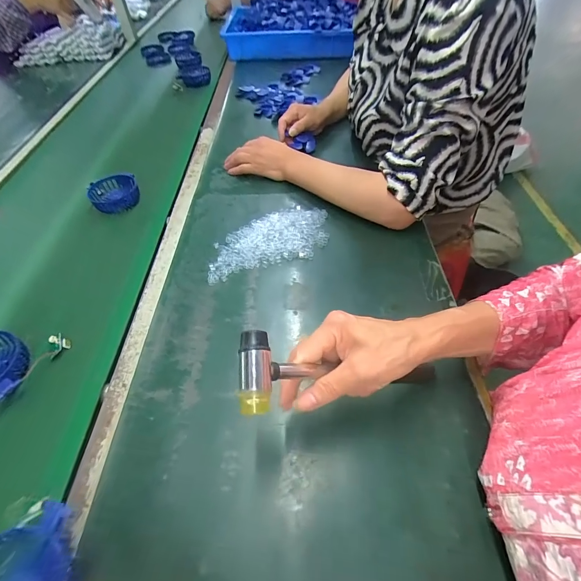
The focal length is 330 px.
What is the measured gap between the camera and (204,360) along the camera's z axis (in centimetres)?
40.3

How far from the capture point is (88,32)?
1.14 m

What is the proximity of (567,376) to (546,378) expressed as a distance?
0.02 m

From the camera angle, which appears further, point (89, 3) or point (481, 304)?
point (89, 3)

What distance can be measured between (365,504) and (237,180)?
0.57 meters

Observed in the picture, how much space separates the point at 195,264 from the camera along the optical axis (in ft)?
1.65

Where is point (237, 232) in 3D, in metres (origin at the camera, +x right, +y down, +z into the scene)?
(-0.088, -0.096, 0.541)

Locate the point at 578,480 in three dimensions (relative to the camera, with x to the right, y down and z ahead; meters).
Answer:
(0.185, 0.123, 0.211)

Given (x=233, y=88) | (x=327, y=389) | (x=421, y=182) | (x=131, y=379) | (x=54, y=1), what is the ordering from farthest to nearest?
1. (x=54, y=1)
2. (x=233, y=88)
3. (x=421, y=182)
4. (x=131, y=379)
5. (x=327, y=389)

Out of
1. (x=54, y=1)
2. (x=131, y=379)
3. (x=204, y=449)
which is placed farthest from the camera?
(x=54, y=1)

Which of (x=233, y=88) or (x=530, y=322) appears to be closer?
(x=530, y=322)

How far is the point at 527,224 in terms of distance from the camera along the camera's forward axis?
1487mm

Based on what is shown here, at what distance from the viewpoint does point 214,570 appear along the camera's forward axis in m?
0.28

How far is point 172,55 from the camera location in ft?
3.76

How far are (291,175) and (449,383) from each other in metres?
0.44

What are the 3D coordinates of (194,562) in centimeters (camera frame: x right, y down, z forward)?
(-8.4, 23.6, 28.3)

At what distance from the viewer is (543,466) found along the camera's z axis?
0.769 feet

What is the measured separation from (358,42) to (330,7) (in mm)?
524

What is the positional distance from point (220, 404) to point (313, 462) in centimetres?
11.6

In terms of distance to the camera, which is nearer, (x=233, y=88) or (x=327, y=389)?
(x=327, y=389)

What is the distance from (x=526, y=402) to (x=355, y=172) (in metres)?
0.41

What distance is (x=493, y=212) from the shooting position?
4.396 ft

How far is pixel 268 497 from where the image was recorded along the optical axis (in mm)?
313
